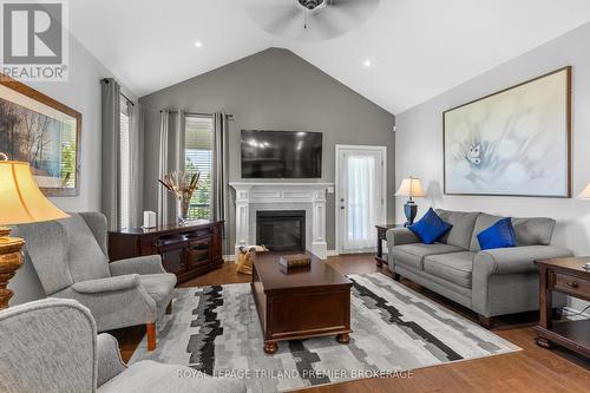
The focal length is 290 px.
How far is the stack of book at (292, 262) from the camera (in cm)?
290.9
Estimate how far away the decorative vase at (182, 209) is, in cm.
452.3
